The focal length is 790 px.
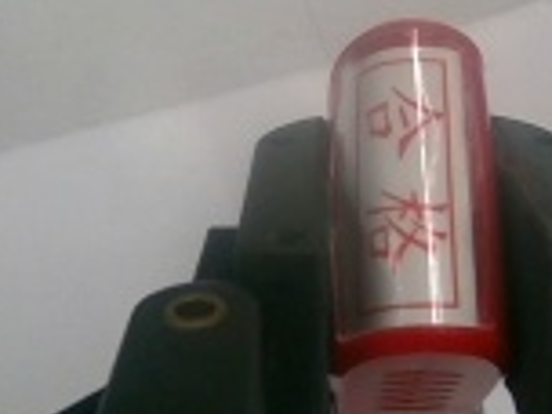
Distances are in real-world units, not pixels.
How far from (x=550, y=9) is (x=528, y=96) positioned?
0.022 m

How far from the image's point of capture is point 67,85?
163mm

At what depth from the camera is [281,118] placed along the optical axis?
0.155m

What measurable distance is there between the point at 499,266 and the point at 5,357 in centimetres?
9.4

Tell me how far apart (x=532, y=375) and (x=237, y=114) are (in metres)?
0.093

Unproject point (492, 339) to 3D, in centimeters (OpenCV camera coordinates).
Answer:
(2.1, 1.3, 7.6)

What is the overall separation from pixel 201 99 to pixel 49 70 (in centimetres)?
3.3

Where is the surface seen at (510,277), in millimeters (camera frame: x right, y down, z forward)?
(24, 7, 79)

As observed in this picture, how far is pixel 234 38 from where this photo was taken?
0.165m

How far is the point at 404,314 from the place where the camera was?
76 millimetres

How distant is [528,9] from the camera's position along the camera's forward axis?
0.159 m

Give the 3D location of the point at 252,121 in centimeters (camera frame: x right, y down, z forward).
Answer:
(-0.4, -1.7, 15.4)

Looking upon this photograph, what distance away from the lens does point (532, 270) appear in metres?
0.074

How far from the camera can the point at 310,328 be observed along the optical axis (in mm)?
74

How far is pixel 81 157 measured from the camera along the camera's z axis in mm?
154

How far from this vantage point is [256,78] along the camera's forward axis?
0.161 meters
